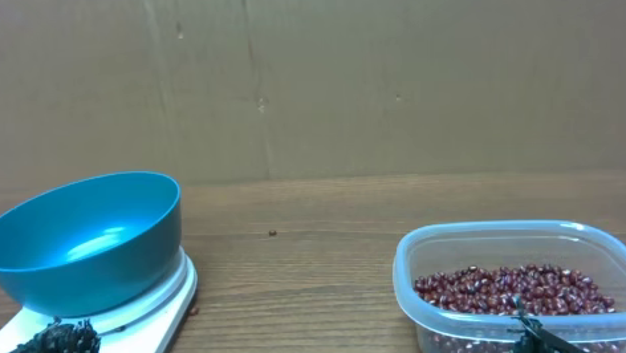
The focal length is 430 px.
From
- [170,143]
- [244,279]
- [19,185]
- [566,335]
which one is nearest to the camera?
[566,335]

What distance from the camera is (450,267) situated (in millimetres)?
348

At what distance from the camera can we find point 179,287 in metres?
0.38

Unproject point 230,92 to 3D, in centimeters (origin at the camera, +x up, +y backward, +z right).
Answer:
(11.9, -61.3, -11.8)

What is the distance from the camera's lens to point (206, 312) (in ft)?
1.27

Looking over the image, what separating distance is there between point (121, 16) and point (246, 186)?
0.29m

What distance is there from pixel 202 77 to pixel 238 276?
308 mm

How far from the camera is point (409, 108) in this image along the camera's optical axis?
1.918ft

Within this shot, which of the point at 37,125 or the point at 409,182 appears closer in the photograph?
the point at 409,182

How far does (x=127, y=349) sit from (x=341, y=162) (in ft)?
1.27

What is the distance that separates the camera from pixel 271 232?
508 mm

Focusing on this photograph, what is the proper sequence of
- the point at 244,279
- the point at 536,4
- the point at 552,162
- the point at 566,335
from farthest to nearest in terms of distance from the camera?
1. the point at 552,162
2. the point at 536,4
3. the point at 244,279
4. the point at 566,335

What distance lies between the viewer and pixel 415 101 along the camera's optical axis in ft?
1.90

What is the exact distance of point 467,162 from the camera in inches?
23.69

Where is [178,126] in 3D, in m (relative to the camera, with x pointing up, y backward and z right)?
(0.074, -0.644, -0.202)

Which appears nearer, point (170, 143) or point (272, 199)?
point (272, 199)

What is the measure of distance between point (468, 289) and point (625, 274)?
0.330ft

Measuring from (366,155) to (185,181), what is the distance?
11.32 inches

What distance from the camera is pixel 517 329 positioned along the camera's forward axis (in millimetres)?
242

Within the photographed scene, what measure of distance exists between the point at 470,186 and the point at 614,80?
8.45 inches

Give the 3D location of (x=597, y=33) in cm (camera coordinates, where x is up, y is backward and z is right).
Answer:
(17.0, -51.8, 33.9)

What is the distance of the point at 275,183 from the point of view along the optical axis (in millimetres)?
642

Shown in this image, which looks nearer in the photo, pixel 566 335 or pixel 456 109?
pixel 566 335
